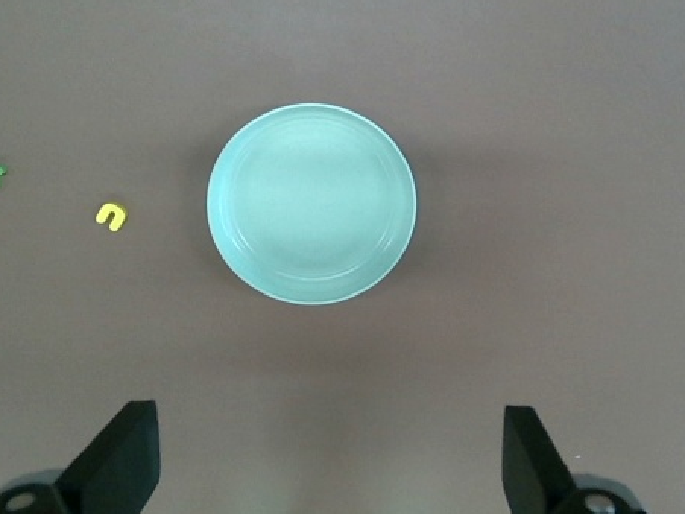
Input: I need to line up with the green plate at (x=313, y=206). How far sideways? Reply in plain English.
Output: The side offset from the fingertips to the green plate at (x=313, y=206) works out to 47 millimetres to the left.
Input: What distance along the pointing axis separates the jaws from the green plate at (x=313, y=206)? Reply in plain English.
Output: Along where the gripper points, the separation between its tips and the green plate at (x=313, y=206) is 422 millimetres.
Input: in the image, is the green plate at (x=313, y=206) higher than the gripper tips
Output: Yes.
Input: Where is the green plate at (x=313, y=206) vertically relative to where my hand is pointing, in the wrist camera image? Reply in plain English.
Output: To bring the jaws onto the green plate at (x=313, y=206) vertically in the wrist view, the gripper should travel 11 millimetres up.
